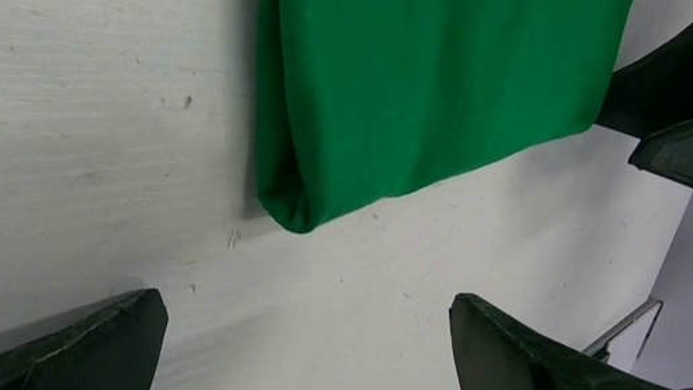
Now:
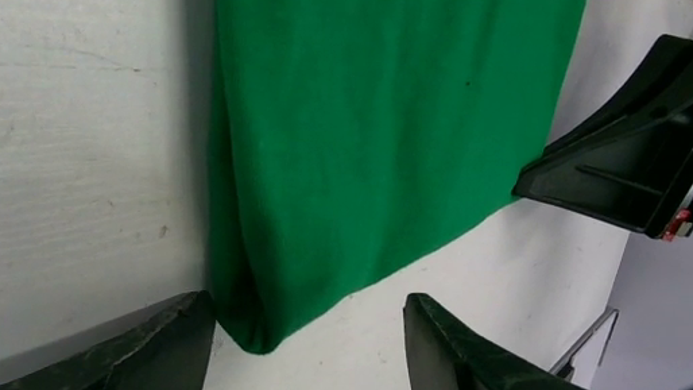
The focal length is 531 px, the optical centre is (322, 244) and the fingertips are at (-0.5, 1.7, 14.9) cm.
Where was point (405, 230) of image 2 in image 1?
[446, 138]
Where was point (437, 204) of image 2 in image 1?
[481, 115]
